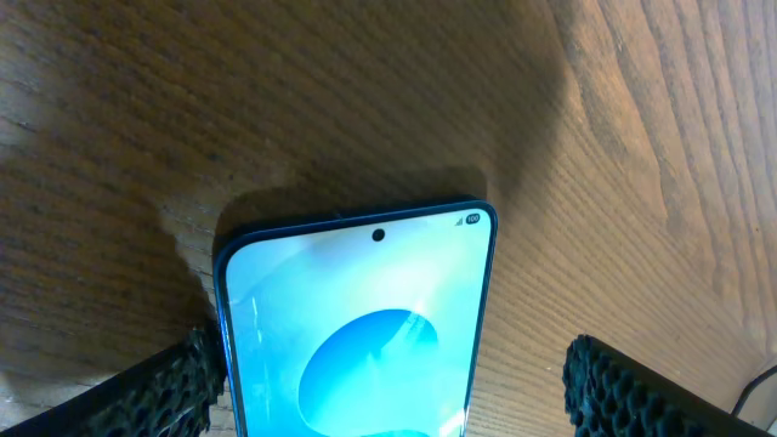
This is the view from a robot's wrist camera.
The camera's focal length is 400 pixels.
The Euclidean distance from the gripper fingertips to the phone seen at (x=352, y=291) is 1.8cm.
